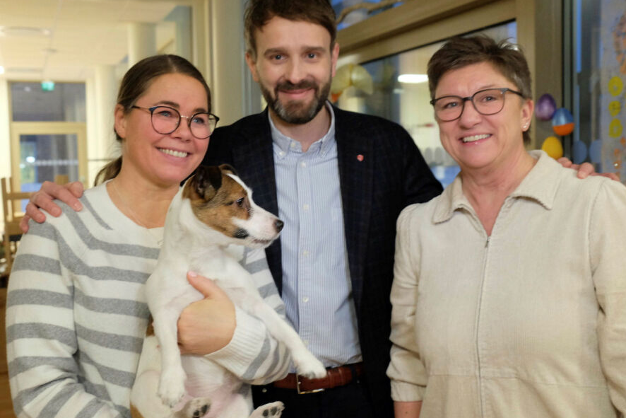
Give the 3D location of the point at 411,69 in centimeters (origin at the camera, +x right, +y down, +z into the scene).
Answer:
(59, -83, 359)

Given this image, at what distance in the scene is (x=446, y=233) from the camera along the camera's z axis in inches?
58.9

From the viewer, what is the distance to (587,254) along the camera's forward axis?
1264 millimetres

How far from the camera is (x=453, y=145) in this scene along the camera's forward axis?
4.85ft

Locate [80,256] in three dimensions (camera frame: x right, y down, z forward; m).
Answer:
(-0.53, 0.11, 1.35)

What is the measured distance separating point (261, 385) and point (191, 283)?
0.51m

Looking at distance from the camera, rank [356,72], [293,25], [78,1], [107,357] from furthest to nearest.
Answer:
[78,1]
[356,72]
[293,25]
[107,357]

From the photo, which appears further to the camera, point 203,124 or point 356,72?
point 356,72

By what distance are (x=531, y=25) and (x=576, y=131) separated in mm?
488

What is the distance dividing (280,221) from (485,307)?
52 cm

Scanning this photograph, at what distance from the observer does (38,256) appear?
1324 millimetres

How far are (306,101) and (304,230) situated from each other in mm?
389

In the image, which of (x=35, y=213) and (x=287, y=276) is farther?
(x=287, y=276)

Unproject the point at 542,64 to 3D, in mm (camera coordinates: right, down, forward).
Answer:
(976, -615, 2573)

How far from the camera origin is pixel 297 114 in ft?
5.97

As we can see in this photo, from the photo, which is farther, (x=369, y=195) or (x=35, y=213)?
(x=369, y=195)

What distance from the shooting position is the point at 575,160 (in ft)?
8.33

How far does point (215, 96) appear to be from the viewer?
20.8ft

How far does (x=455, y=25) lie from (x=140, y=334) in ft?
8.00

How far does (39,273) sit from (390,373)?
913mm

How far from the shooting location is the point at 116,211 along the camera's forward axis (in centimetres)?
143

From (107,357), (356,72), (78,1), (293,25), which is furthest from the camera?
(78,1)

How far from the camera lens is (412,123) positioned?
3643 millimetres
